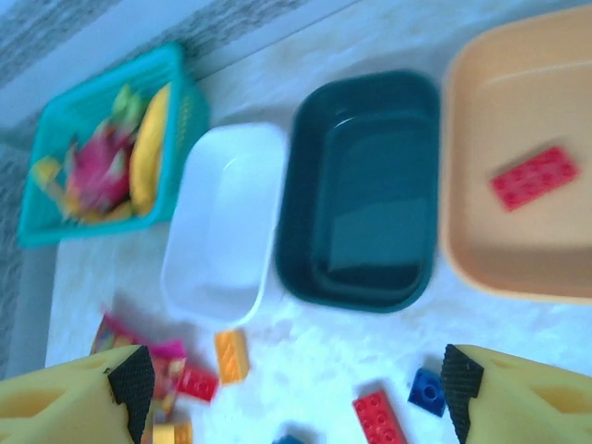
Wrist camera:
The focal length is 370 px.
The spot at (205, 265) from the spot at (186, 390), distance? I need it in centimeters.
16.4 centimetres
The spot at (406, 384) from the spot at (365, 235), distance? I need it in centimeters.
16.0 centimetres
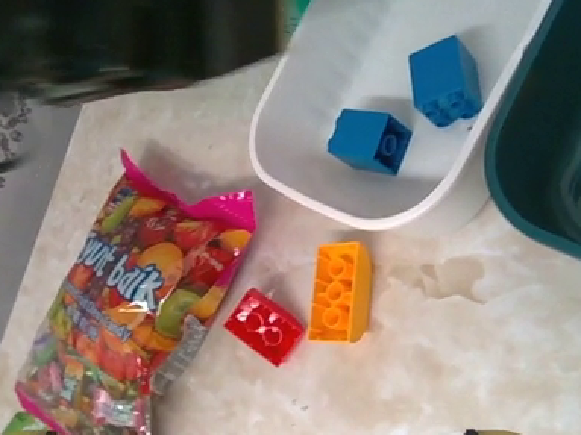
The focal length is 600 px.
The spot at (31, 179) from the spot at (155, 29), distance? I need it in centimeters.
60.3 centimetres
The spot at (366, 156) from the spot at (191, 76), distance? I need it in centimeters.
19.2 centimetres
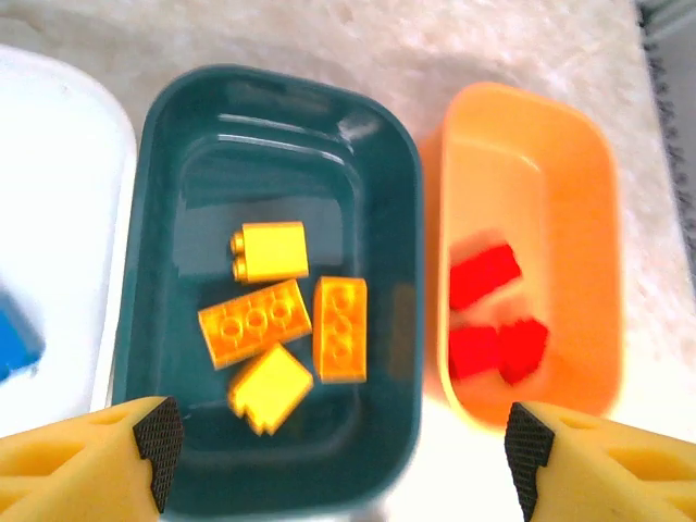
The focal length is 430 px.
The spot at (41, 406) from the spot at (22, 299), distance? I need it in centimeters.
6.1 centimetres
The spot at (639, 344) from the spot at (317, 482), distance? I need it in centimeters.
35.6 centimetres
